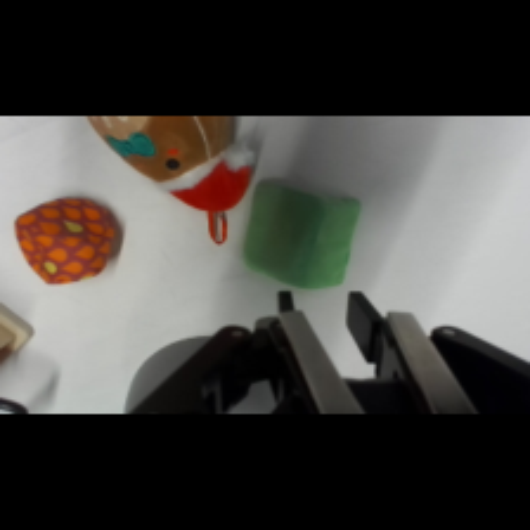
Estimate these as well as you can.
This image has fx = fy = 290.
If the ball tows the green triangle behind it, which way is the pair heading in the image, right or left?
left
If the image's left-right axis were reversed, which side of the ball would the green triangle be on: left or right?
left
